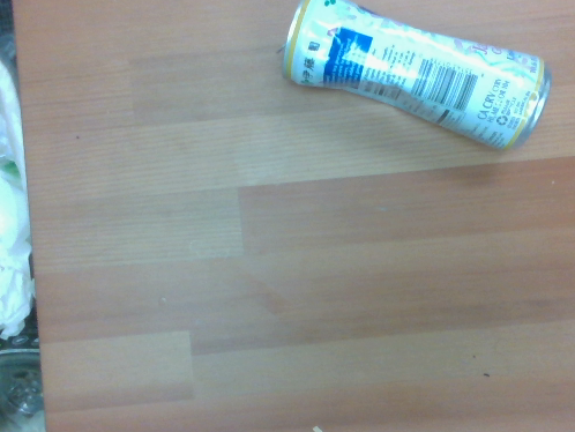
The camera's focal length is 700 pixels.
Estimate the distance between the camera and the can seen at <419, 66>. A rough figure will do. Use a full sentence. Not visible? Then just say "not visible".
Measured from the camera, the can seen at <419, 66> is 0.38 metres away.
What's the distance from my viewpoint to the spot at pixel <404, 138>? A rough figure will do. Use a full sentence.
Seen from the camera, the spot at pixel <404, 138> lies at a depth of 0.44 metres.
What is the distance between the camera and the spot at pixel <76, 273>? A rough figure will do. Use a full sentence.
From the lens, the spot at pixel <76, 273> is about 0.44 metres away.
